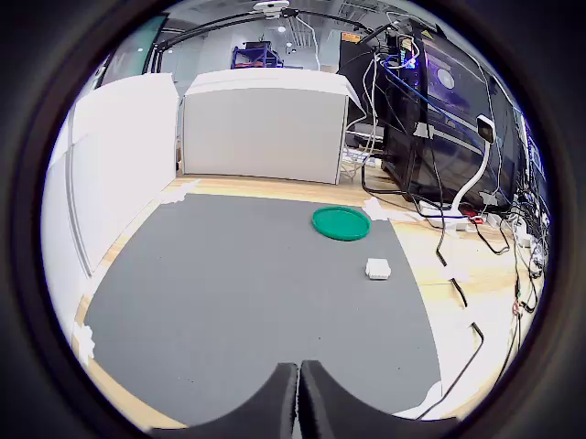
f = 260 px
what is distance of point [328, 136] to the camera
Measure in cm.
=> 46.7
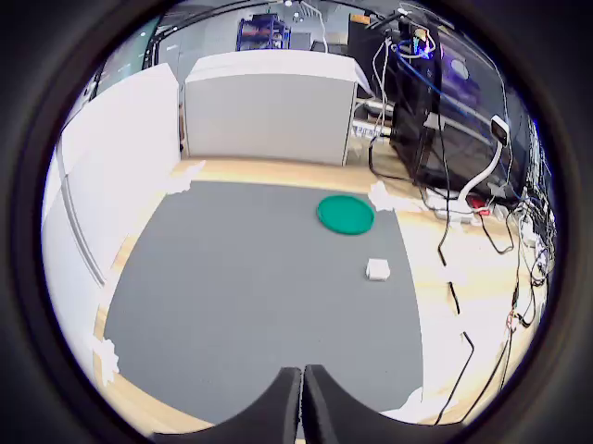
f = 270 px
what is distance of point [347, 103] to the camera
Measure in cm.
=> 41.3
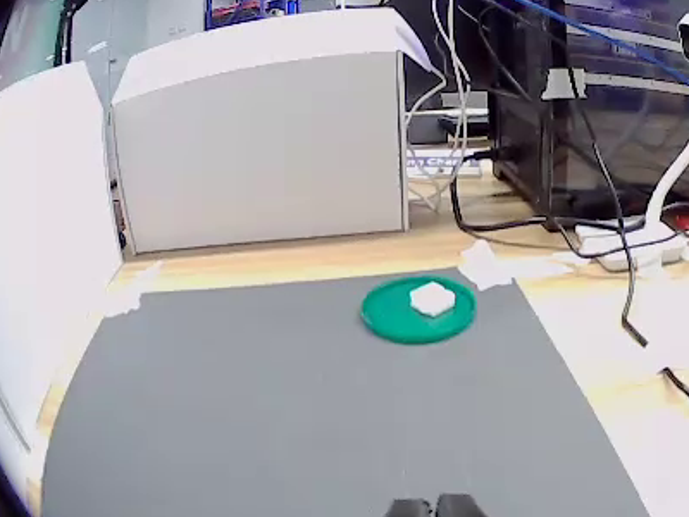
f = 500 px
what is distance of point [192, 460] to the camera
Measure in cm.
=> 24.4
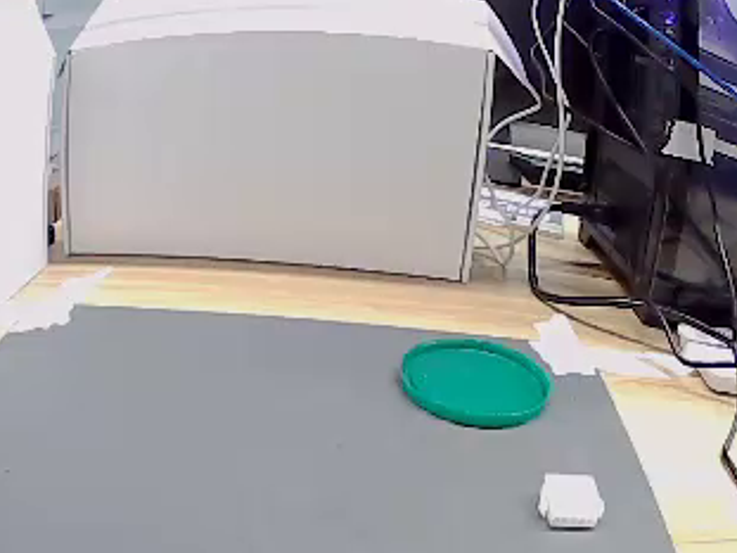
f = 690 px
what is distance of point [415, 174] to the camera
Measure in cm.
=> 49.7
